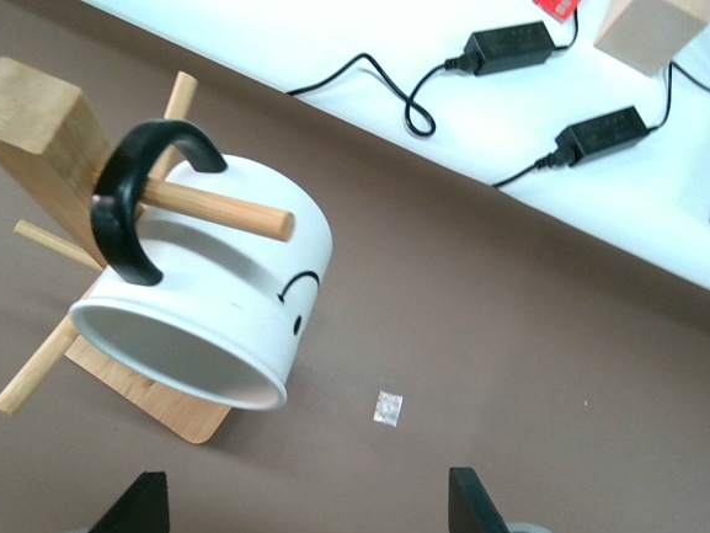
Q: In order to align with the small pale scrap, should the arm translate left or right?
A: For the small pale scrap, it's right.
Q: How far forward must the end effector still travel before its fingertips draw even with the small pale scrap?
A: 30.2 centimeters.
